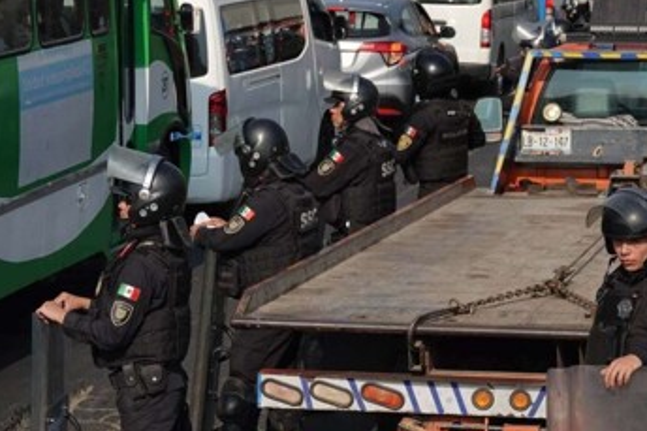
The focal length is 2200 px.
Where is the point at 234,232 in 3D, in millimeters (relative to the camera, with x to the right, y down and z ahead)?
(-373, 71, 9238)

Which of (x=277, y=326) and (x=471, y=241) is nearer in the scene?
(x=277, y=326)

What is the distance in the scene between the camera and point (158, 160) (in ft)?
25.6

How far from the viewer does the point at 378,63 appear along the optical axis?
901 inches

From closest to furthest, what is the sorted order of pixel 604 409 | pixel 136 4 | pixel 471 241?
pixel 604 409 < pixel 471 241 < pixel 136 4

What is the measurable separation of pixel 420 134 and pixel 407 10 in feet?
35.2

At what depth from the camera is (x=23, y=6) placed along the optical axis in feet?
40.4

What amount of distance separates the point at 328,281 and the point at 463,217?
2.14 metres

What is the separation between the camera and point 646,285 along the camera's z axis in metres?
7.10

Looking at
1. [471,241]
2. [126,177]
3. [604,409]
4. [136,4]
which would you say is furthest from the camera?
[136,4]

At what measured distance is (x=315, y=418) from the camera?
10.4m

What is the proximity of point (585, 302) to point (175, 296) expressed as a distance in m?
1.68

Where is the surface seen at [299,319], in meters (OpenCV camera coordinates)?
(-0.09, 0.38, 8.18)

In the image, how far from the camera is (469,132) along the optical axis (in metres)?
13.8

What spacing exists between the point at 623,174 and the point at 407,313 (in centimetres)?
376

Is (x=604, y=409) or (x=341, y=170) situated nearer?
(x=604, y=409)

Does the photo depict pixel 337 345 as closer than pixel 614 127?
Yes

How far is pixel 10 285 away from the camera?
39.8ft

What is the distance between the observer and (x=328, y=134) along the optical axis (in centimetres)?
1870

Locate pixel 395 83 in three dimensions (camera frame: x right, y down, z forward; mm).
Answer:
(751, -1366, 22858)

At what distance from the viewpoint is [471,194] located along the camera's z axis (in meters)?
11.9

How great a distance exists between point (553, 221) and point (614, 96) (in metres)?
1.69

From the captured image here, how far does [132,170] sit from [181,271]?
0.39m
